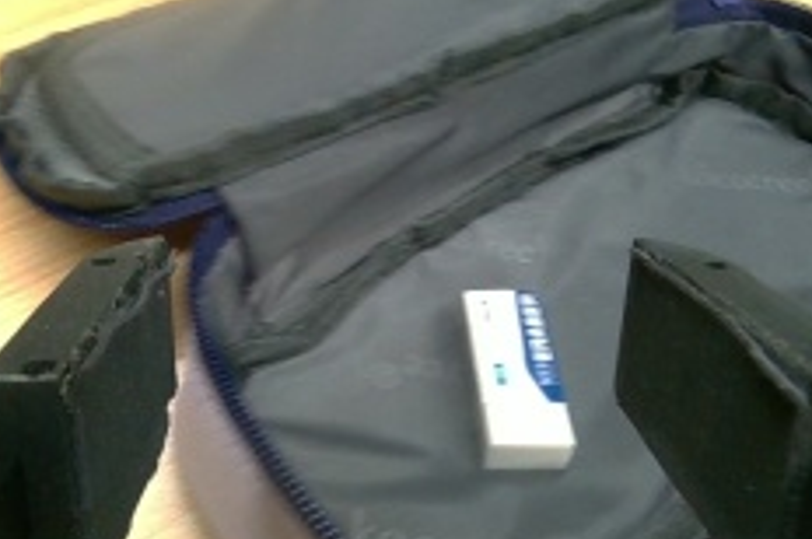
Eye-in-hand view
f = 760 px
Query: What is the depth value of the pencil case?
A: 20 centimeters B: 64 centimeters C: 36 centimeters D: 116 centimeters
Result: A
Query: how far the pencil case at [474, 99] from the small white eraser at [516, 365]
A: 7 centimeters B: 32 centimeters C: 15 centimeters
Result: A
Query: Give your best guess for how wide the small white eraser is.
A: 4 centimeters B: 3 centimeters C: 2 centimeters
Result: C
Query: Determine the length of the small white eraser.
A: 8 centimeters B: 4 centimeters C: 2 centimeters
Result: B
